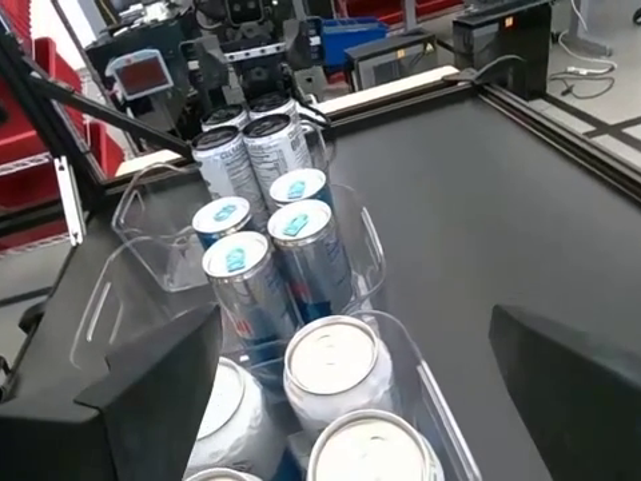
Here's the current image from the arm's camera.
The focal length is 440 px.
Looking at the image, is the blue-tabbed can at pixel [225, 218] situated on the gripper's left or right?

left

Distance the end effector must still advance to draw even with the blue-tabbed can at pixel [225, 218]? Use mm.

approx. 262 mm

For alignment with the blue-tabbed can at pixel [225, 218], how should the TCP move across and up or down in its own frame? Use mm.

left 90 mm; down 57 mm

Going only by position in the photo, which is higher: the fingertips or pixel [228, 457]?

the fingertips

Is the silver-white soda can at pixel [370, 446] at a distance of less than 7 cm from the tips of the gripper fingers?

no

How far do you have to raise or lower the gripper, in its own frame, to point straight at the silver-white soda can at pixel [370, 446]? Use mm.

down 106 mm

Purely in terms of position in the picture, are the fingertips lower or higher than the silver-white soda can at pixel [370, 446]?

higher

